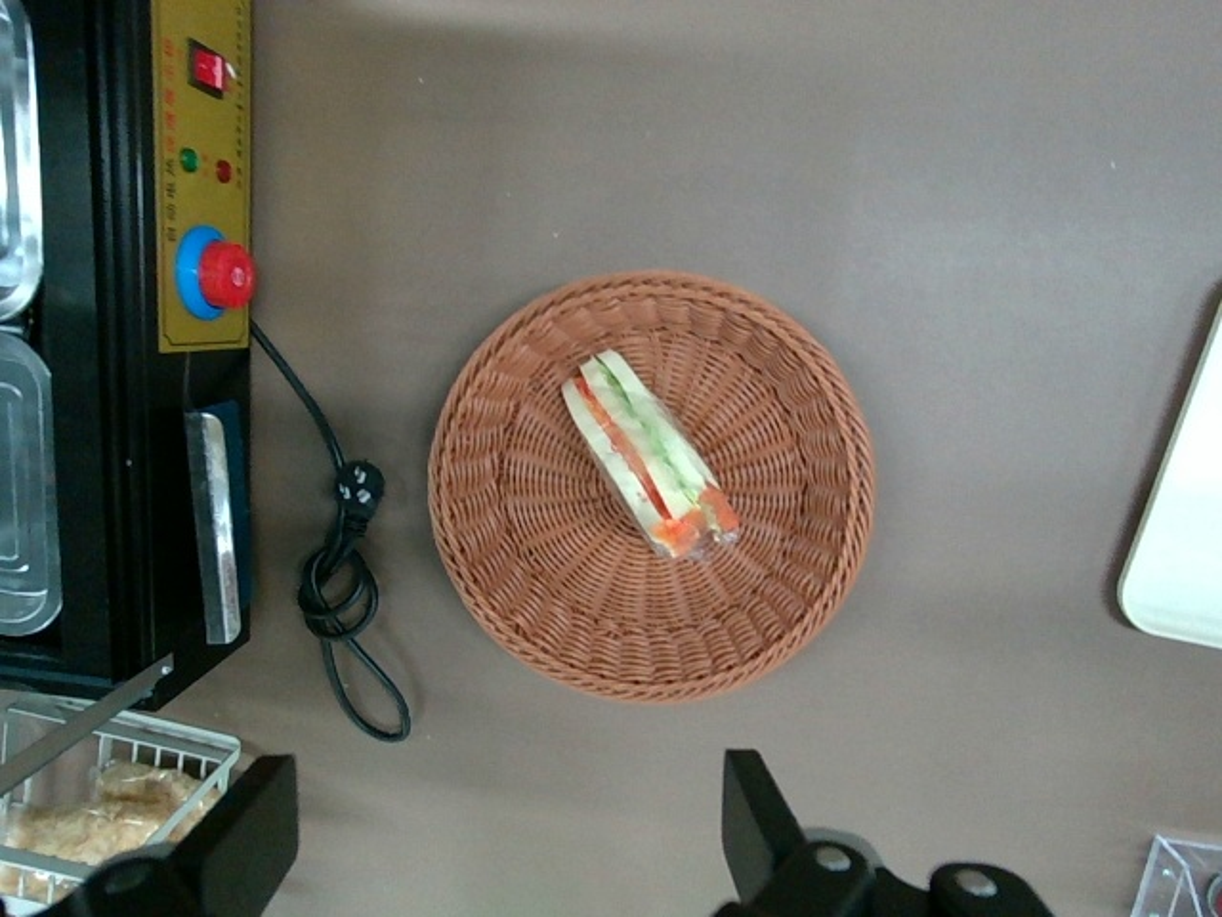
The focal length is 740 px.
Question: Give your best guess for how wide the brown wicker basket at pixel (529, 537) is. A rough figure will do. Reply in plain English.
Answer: The brown wicker basket at pixel (529, 537): about 29 centimeters.

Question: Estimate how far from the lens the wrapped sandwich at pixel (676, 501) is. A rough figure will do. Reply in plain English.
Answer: The camera is 42 centimeters from the wrapped sandwich at pixel (676, 501).

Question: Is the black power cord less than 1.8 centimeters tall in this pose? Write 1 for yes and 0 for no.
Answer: 0

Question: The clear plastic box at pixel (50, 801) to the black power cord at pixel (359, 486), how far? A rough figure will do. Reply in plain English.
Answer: It's about 38 centimeters.

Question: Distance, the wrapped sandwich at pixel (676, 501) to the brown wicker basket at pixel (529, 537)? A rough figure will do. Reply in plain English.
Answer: approx 16 centimeters

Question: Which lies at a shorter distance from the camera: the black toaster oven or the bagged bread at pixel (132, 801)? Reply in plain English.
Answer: The black toaster oven is in front.

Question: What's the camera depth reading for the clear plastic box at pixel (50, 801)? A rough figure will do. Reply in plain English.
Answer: 59 centimeters, roughly.

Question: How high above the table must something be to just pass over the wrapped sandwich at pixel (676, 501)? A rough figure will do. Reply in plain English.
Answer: It reaches 13 centimeters.

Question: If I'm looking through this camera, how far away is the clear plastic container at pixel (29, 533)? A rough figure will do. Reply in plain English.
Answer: Roughly 44 centimeters from the viewpoint.

